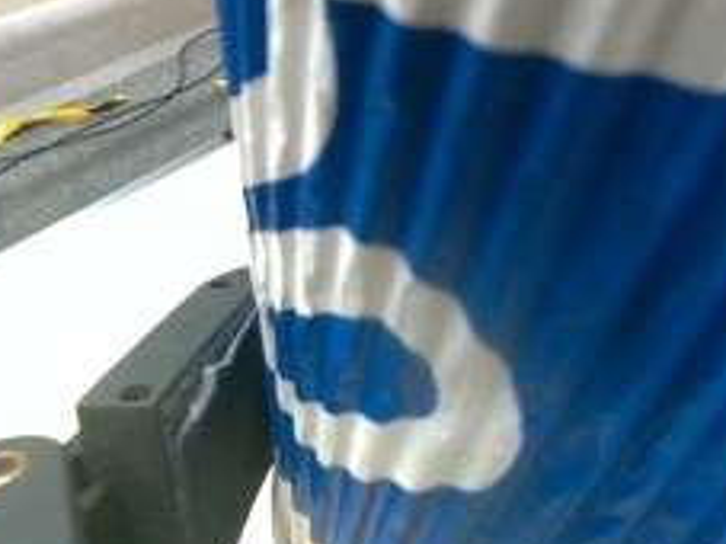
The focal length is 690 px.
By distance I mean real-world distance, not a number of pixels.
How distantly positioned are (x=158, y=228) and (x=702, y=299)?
0.47 m

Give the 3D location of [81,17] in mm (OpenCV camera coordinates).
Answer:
(-742, -684, 1976)

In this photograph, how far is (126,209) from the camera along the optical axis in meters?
0.50

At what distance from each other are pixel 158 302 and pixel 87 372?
57 millimetres

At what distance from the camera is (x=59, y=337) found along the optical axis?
16.66 inches

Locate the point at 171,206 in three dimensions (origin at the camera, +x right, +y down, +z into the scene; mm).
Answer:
(-129, -45, 502)

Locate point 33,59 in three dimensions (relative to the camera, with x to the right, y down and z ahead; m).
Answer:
(-0.832, -0.548, 1.915)

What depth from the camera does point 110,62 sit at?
76.02 inches

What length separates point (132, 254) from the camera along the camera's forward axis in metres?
0.47

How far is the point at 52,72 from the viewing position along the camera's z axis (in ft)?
6.18

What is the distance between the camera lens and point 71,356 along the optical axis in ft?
1.35

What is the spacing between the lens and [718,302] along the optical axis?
4.4 centimetres

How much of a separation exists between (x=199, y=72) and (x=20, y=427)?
5.463 feet

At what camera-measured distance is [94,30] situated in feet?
6.54

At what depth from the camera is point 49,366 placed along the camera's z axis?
0.41 meters
